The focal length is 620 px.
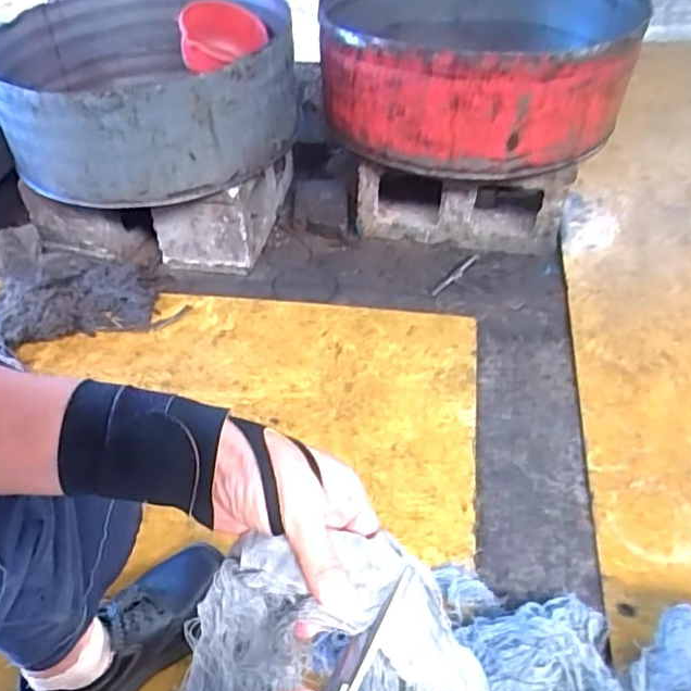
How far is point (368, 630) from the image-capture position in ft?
0.998

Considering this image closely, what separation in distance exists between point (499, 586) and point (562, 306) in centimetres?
53.3

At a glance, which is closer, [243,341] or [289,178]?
[243,341]

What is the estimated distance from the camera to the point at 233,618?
0.344 m

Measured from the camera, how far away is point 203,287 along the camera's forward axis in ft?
3.942

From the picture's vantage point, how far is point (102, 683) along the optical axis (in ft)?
1.983

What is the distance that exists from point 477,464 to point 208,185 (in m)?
0.624

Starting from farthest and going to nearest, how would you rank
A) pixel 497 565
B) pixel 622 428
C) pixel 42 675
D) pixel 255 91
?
pixel 255 91 > pixel 622 428 > pixel 497 565 > pixel 42 675

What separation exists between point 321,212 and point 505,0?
0.561m

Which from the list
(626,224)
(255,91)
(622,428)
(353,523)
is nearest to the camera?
(353,523)

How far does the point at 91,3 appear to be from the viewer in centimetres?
130.5

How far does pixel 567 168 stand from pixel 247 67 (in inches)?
21.89

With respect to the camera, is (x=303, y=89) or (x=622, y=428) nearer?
(x=622, y=428)

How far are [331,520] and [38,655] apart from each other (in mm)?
356

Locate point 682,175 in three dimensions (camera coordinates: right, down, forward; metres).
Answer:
(0.707, -0.356, 1.390)

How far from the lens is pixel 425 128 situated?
1028 mm

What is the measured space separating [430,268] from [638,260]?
1.243 ft

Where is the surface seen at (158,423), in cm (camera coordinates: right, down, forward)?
(-9.5, 3.9, 30.8)

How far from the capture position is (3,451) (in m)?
0.299

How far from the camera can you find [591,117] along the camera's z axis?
105.9 cm

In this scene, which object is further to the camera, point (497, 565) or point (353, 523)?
point (497, 565)

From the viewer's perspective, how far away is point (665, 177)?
1.374 metres

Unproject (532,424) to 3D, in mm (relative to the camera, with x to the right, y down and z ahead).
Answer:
(273, 116, 934)
